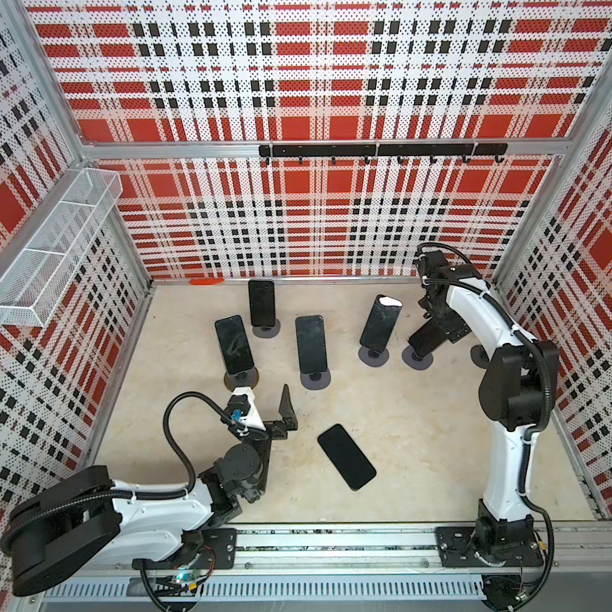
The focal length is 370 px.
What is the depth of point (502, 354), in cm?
54.9
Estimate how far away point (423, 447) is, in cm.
89.1
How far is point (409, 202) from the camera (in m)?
1.07
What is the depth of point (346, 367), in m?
1.03
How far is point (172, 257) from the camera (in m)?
1.21
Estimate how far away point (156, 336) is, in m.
1.10
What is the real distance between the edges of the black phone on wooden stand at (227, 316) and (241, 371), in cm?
14.2
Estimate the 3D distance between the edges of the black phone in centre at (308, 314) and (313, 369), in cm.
13.7
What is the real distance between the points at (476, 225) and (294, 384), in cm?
72.0
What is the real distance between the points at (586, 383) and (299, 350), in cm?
69.9
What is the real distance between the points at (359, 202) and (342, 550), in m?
0.86
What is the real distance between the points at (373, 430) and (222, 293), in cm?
64.4
